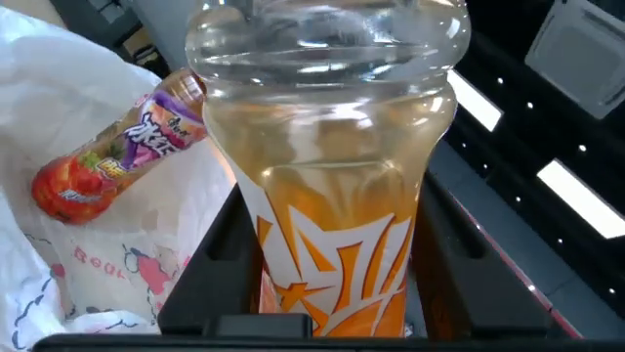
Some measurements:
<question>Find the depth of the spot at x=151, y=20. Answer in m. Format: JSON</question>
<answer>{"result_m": 0.662}</answer>
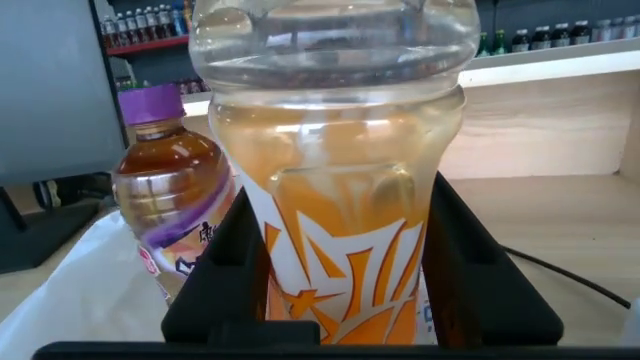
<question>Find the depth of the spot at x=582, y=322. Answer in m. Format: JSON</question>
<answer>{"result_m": 0.251}</answer>
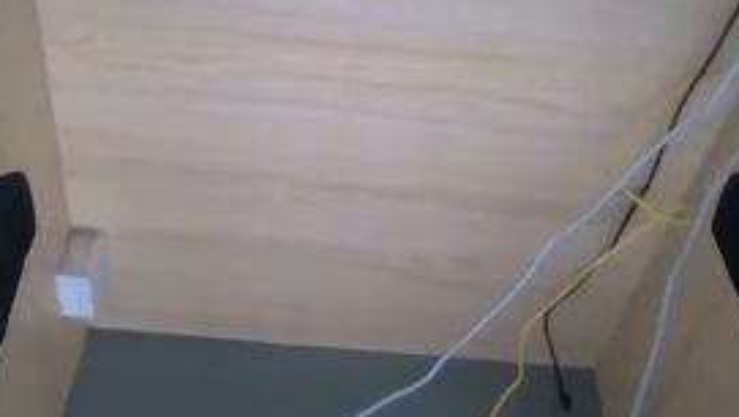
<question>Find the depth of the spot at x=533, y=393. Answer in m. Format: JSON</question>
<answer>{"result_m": 1.263}</answer>
